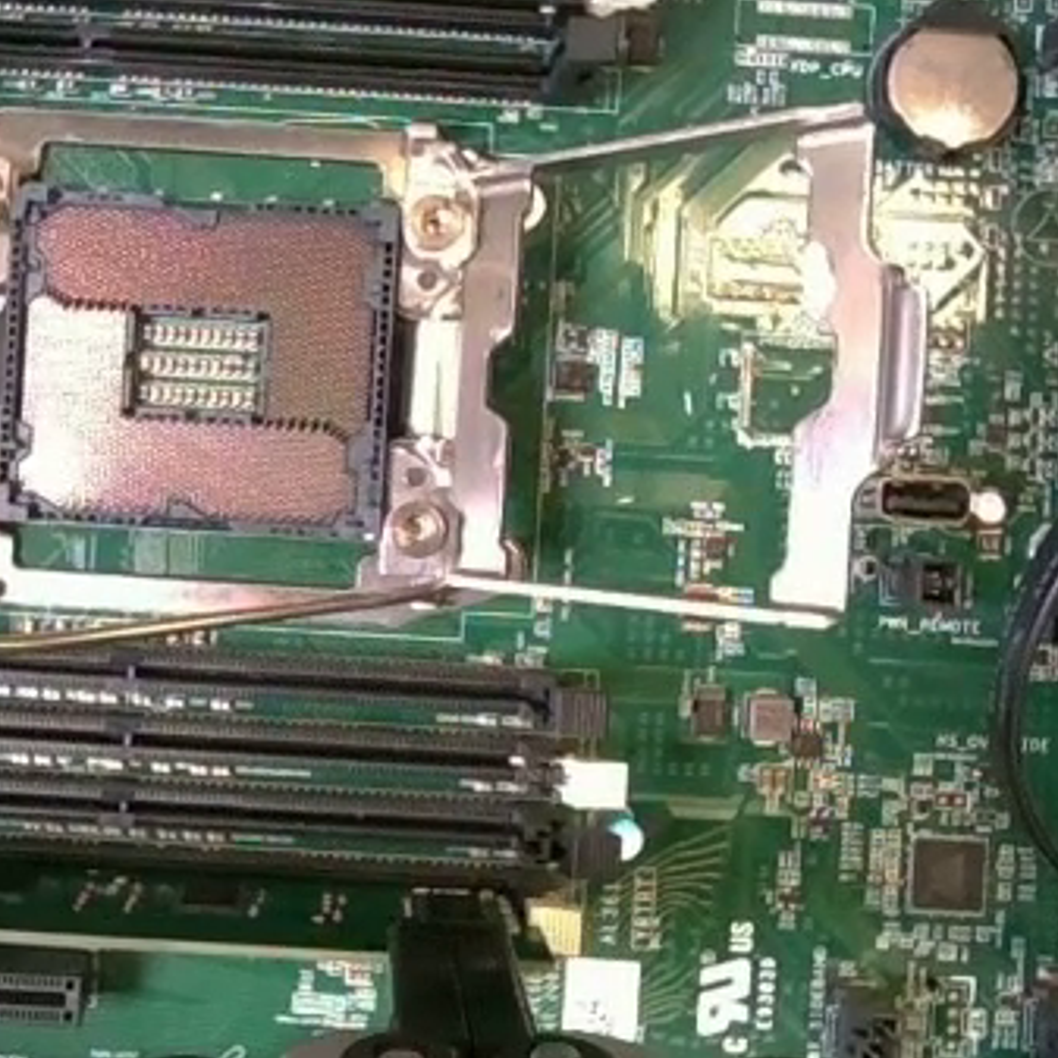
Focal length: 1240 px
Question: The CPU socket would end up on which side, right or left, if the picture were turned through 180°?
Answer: Right.

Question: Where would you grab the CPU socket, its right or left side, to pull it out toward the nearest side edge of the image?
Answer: Left.

